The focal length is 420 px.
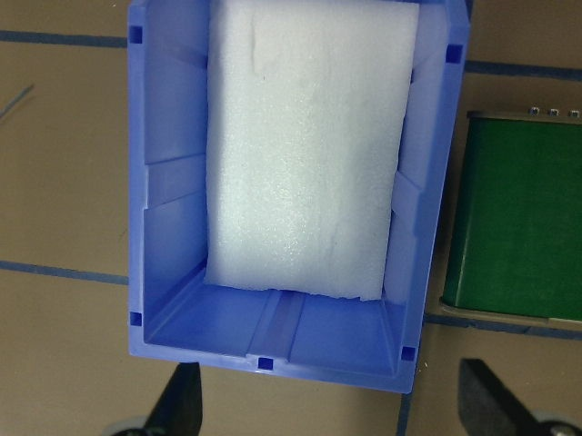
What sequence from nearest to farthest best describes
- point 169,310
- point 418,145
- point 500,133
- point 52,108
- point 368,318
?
point 418,145 → point 500,133 → point 169,310 → point 368,318 → point 52,108

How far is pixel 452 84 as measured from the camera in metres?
0.244

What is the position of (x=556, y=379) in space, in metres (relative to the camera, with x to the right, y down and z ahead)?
(0.261, 0.159, 0.417)

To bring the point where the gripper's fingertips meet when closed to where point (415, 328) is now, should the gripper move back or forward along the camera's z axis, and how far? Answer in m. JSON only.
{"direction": "forward", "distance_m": 0.116}

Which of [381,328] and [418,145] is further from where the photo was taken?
[381,328]

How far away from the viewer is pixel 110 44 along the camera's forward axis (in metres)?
0.399

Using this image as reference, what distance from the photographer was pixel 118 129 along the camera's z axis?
1.363 feet

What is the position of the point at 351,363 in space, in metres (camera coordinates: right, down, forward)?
(0.041, 0.102, 0.299)

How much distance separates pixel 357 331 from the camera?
13.55 inches

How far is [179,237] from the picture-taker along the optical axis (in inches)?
13.58

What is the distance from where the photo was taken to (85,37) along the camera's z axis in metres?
0.400

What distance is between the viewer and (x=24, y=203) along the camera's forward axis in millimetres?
443

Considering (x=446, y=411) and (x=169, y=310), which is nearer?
(x=169, y=310)

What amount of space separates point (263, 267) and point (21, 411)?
1.194ft

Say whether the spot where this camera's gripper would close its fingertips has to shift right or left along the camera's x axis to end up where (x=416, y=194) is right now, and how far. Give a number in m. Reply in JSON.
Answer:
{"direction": "right", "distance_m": 0.066}

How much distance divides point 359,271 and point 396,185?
87 mm

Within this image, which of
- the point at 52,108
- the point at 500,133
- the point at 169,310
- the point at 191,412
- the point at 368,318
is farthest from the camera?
the point at 52,108

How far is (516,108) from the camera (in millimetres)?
371

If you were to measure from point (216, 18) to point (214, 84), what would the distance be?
0.053 m

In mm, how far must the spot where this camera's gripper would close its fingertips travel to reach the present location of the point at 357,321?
208

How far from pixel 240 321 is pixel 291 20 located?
0.827 ft

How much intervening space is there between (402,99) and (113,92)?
0.273 metres

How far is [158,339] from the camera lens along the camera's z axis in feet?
1.012

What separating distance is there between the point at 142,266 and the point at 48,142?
0.225 meters

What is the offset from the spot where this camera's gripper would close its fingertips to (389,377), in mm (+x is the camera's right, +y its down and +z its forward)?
(53, 49, 125)

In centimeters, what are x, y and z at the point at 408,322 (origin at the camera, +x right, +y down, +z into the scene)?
(7.6, 6.7, 27.7)

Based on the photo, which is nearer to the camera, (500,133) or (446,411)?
(500,133)
